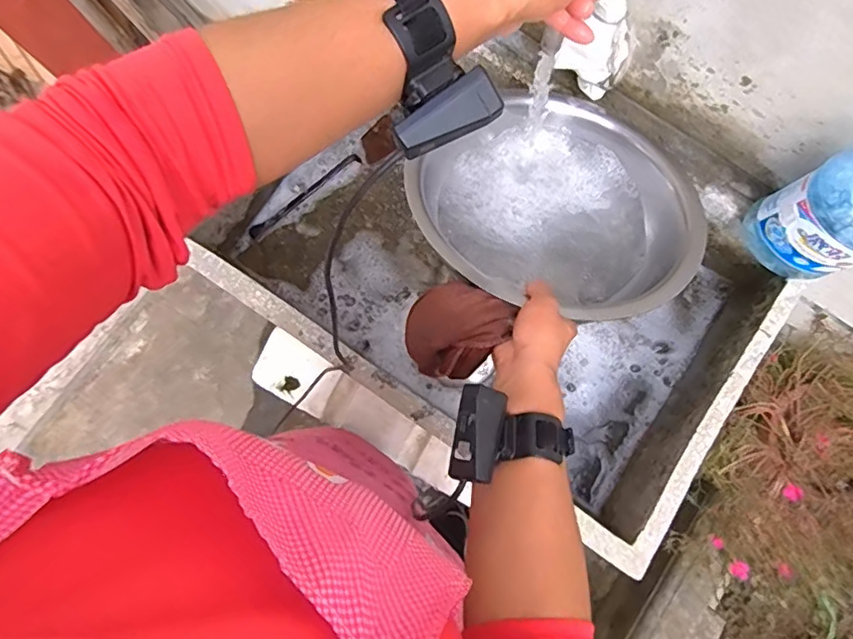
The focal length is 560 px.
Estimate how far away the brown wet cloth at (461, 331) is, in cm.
53.5
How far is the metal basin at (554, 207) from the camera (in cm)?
67.3
